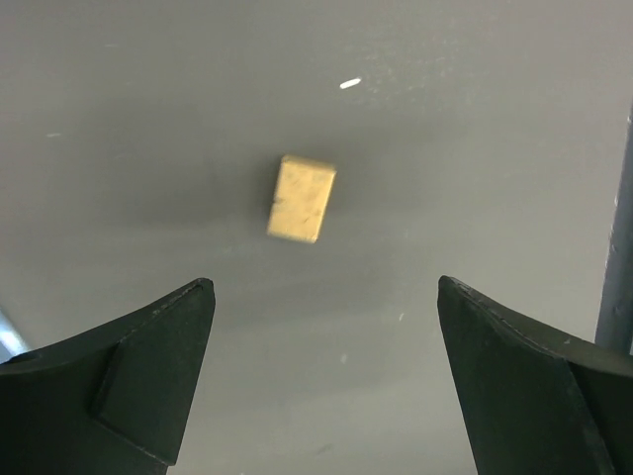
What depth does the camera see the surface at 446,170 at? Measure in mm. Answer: 171 mm
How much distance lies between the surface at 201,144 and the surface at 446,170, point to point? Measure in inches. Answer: 4.2 in
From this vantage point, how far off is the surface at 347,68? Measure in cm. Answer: 15.2 cm
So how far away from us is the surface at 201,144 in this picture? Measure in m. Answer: 0.161 m
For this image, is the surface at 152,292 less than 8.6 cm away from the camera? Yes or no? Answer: No
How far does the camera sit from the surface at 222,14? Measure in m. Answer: 0.141 m
